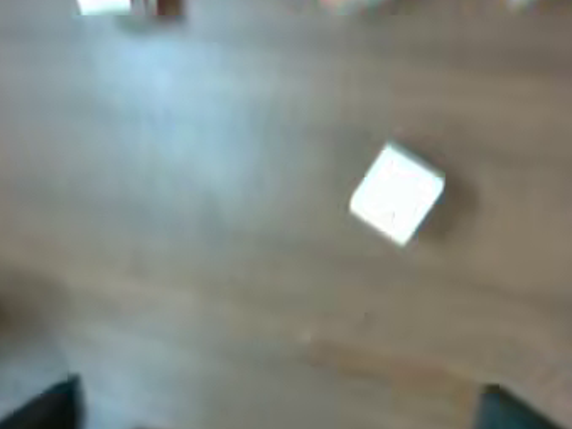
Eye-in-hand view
**What's the distance between the pale cube at (395, 190) and the spot at (248, 279), in centimetres?**
9.8

**Can you tell me whether the pale cube at (395, 190) or the spot at (299, 71) is closer to the camera?**
pale cube at (395, 190)

**Which is more close to camera, the spot at (147, 313) or the spot at (339, 63)?**
spot at (339, 63)

**Can you tell how far the spot at (248, 279) is from the camera, in centimetres?**
29.0

**Work out how far the spot at (476, 353) is from the camera's viewpoint. Use centimetres.**
25.9

**how far away is the spot at (326, 32) from the camera in this shot
Use centimetres.**
26.8

